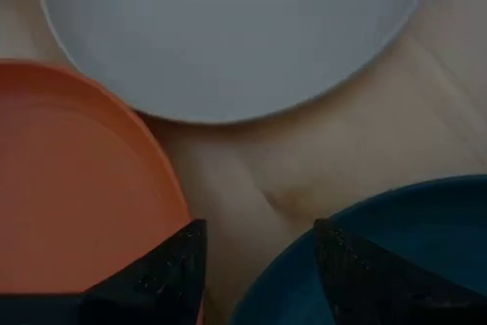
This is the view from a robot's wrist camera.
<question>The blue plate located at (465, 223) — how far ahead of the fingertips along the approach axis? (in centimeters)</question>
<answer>1.7 cm</answer>
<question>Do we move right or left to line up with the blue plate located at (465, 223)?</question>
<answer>right</answer>
